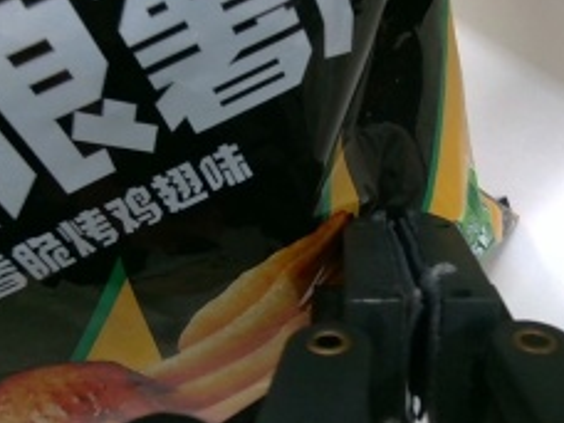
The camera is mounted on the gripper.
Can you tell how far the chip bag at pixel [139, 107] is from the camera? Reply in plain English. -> In this image, the depth of the chip bag at pixel [139, 107] is roughly 60 mm.
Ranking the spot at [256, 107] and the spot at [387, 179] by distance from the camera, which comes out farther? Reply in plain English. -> Between the spot at [256, 107] and the spot at [387, 179], the greater distance from the camera belongs to the spot at [387, 179].
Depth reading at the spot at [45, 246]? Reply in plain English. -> From the lens, the spot at [45, 246] is about 78 mm away.
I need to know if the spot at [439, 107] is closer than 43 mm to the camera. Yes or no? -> No
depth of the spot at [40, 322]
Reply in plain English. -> From where the picture was taken, the spot at [40, 322] is about 73 mm away.
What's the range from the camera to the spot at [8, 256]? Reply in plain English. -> The camera sees the spot at [8, 256] at a depth of 73 mm.
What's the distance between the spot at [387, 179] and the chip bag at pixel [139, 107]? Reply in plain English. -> The chip bag at pixel [139, 107] lies at a distance from the spot at [387, 179] of about 41 mm.
